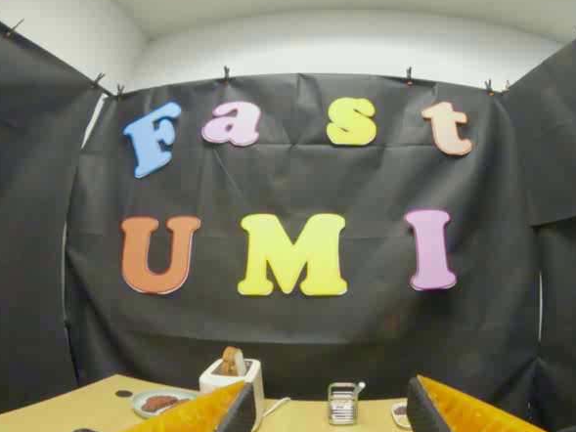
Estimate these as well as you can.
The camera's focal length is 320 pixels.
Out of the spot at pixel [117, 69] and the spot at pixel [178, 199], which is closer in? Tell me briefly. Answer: Should be the spot at pixel [178, 199].
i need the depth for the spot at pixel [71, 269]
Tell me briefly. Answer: 1120 millimetres or so.
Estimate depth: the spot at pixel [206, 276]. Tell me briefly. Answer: Depth: 1031 millimetres.
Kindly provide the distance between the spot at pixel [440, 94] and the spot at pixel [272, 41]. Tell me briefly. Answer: 1305 millimetres or so.
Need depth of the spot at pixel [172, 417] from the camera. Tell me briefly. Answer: Somewhere near 97 millimetres.
